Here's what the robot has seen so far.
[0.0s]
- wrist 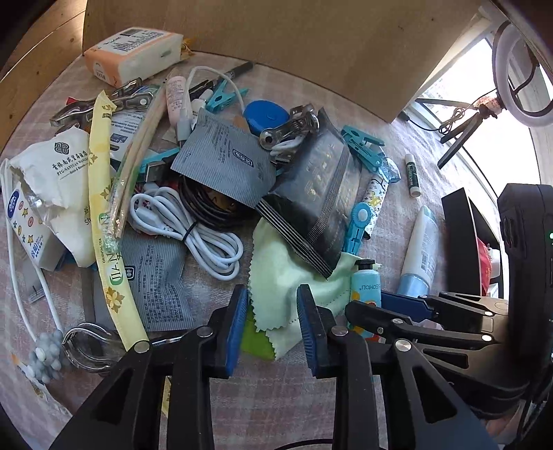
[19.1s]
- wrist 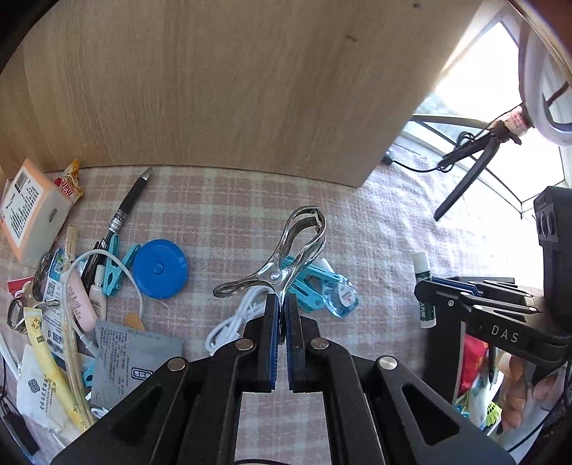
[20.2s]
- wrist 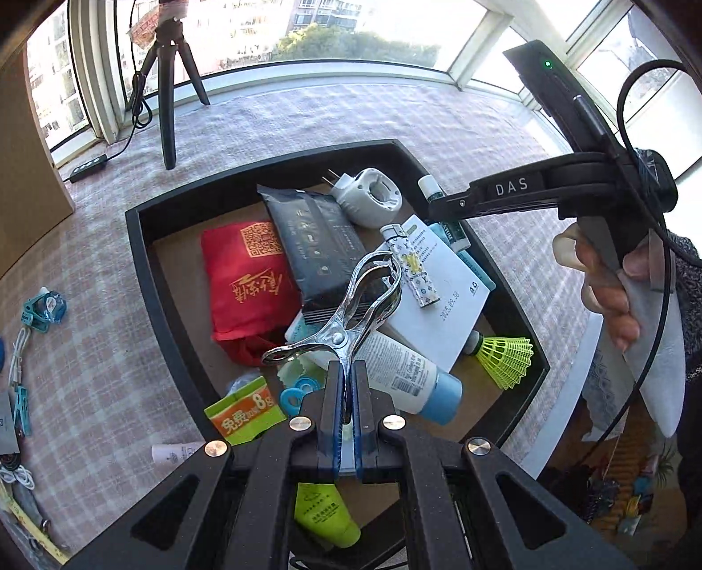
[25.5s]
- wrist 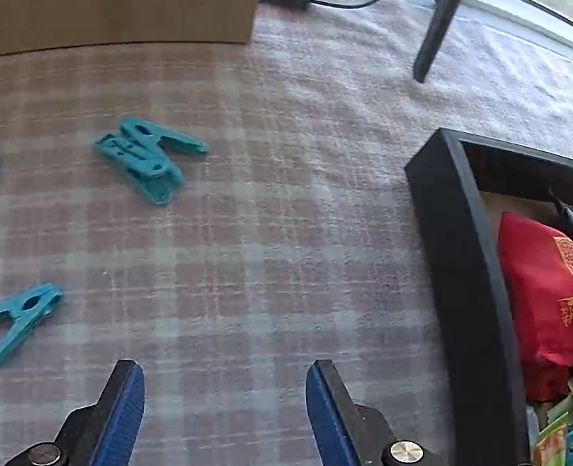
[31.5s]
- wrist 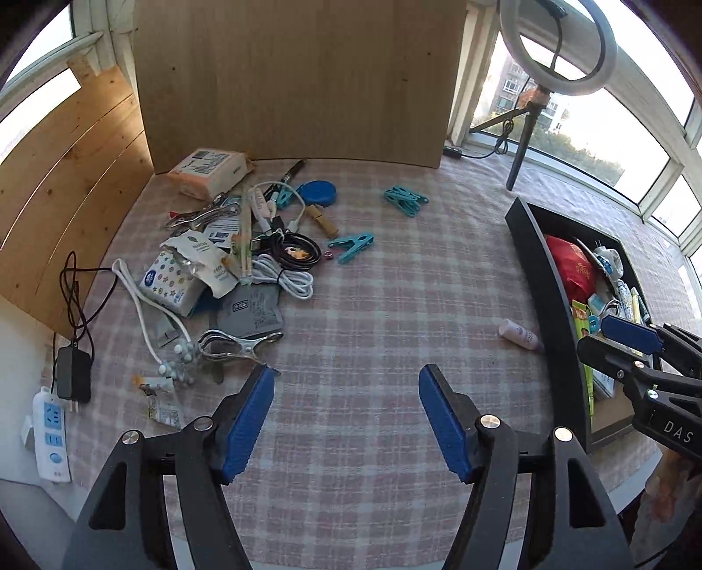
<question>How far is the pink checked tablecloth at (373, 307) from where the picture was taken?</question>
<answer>27.4 centimeters</answer>
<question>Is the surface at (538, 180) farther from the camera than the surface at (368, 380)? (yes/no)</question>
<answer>Yes</answer>
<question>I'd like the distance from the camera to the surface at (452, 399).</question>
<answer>8.4 centimeters</answer>
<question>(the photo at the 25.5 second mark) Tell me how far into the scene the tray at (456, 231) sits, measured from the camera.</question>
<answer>23.3 centimeters</answer>
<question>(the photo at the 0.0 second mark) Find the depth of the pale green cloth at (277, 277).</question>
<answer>12.6 centimeters</answer>
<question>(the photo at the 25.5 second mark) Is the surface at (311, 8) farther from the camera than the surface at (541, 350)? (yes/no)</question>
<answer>Yes</answer>
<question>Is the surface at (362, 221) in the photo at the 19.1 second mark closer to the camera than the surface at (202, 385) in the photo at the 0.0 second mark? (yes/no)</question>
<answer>No</answer>
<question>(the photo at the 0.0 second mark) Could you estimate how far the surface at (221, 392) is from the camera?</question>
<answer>11.2 centimeters</answer>
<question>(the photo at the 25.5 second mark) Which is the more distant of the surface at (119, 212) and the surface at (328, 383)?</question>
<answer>The surface at (119, 212)</answer>
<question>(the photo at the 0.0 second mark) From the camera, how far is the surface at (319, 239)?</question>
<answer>13.2 centimeters</answer>
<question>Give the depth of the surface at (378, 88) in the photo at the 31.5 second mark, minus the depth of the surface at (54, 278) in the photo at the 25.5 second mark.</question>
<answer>11.8 centimeters</answer>
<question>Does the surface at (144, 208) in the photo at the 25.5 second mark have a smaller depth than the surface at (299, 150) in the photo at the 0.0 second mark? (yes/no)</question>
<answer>No</answer>
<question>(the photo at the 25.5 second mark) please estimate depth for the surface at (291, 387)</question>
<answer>21.3 centimeters</answer>
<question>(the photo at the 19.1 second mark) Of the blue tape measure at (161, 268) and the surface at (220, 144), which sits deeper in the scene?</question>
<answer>The surface at (220, 144)</answer>
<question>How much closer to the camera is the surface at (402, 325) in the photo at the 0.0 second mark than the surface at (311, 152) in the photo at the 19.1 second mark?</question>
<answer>11.0 centimeters</answer>
